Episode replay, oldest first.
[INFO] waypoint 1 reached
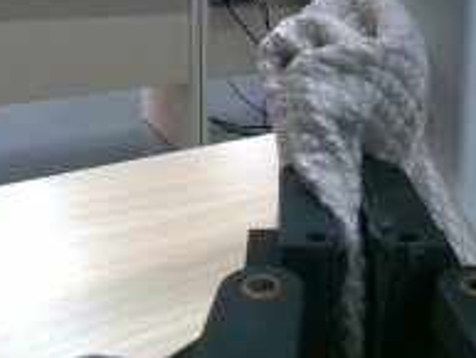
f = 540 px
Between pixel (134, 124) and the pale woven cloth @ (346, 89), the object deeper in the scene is pixel (134, 124).
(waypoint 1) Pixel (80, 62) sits 1.617 m from the camera.
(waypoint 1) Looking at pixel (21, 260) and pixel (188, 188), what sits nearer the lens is pixel (21, 260).
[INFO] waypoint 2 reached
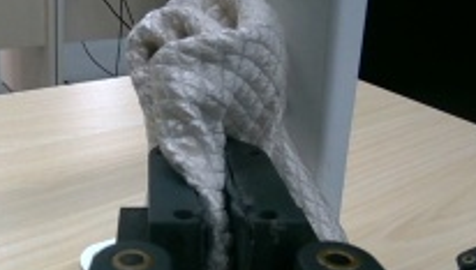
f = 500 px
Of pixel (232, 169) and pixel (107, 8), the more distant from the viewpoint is pixel (107, 8).
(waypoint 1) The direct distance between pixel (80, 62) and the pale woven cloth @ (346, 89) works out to 1.625 m.
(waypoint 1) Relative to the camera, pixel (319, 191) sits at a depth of 0.092 m.
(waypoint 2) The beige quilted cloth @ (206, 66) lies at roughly 0.099 m from the camera.
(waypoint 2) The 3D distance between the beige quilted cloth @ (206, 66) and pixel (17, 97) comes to 0.433 m.
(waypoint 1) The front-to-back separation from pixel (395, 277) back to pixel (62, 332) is 0.254 m.
